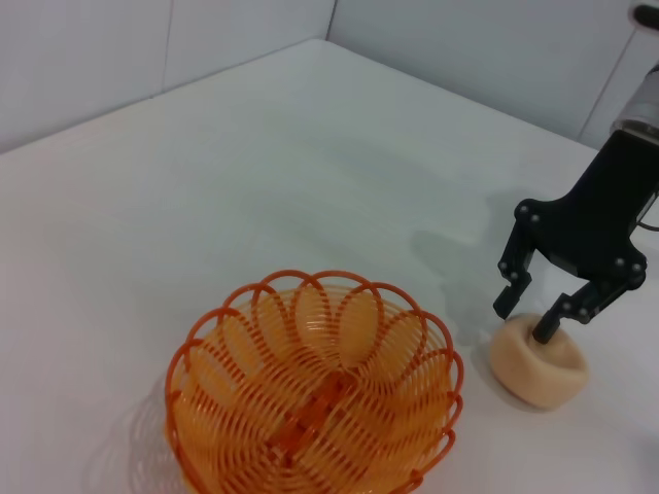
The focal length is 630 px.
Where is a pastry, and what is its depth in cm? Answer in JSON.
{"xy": [538, 362], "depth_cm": 39.1}
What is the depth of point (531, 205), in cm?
39.4
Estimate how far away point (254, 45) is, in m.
0.748
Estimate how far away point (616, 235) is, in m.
0.367
